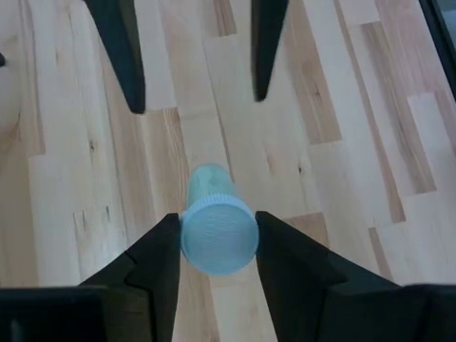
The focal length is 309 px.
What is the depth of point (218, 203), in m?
0.097
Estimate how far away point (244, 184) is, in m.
0.337
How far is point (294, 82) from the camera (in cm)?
36.0
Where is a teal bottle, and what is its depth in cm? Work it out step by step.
Location: (215, 228)
Endpoints: (180, 220), (255, 217)
Apparent span = √((255 - 180)² + (220 - 217)²) = 75 px
Physical span ≈ 2.4 cm
Depth = focal length · physical span / apparent span = 309 · 2.4 / 75 = 9.9 cm
